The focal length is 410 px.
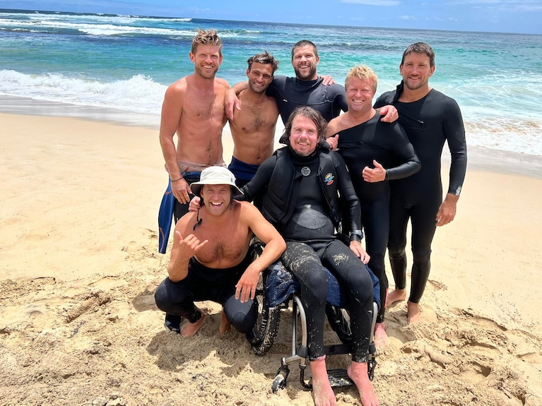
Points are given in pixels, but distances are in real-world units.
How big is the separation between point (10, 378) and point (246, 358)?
1.58 m

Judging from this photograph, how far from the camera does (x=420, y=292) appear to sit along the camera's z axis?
358 centimetres

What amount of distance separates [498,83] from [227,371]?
1785 cm

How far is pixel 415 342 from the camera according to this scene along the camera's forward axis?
10.7 feet

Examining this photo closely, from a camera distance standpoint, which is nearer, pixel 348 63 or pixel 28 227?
pixel 28 227

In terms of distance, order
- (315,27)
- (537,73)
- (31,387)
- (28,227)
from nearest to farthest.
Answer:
(31,387)
(28,227)
(537,73)
(315,27)

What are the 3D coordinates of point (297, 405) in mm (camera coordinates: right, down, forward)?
(168, 1300, 2643)

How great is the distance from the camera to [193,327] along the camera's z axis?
3309 millimetres

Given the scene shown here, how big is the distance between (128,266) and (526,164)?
7.28 meters

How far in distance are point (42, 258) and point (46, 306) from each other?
92 cm

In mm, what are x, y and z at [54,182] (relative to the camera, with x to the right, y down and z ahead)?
(-3175, -300, 6070)

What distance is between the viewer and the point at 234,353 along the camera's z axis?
3.09 meters

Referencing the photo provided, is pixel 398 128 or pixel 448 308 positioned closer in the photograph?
pixel 398 128

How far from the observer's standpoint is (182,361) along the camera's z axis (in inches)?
118

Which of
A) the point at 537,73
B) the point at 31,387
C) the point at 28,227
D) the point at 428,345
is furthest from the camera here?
the point at 537,73

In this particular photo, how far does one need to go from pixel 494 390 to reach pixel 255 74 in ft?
10.1

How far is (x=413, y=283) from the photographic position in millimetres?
3576

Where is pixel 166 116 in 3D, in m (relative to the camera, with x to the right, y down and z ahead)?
(-0.92, -0.76, 3.63)

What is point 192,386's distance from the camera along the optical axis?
9.07ft

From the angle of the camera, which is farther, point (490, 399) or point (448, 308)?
point (448, 308)

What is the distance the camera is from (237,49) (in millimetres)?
26365

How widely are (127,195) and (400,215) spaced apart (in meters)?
4.00

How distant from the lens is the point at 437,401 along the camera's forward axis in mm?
2706
